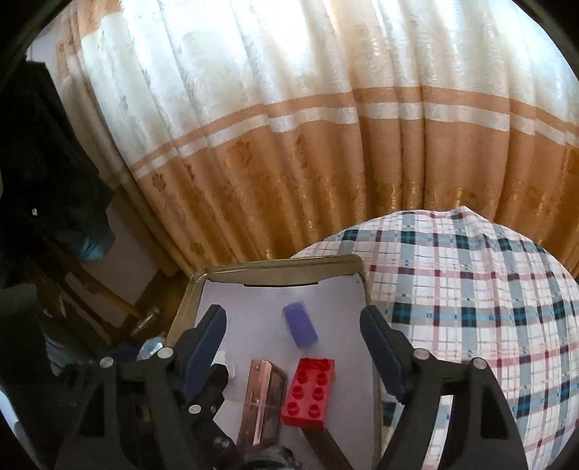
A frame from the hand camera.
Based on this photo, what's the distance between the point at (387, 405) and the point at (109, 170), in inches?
about 45 in
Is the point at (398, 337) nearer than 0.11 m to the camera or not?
yes
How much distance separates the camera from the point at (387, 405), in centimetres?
about 15 cm
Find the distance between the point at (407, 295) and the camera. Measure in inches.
about 9 in
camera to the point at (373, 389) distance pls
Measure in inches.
about 6 in
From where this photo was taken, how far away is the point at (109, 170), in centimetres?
about 69 cm
